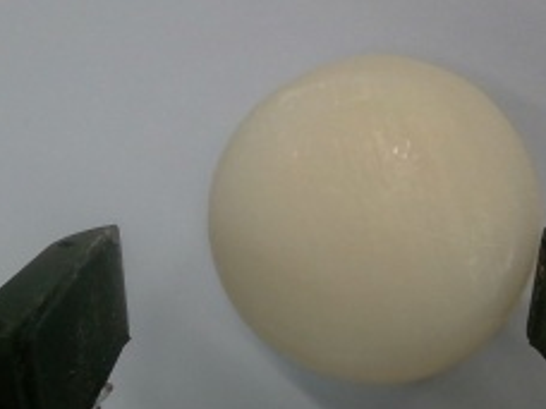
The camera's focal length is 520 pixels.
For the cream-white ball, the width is six centimetres.
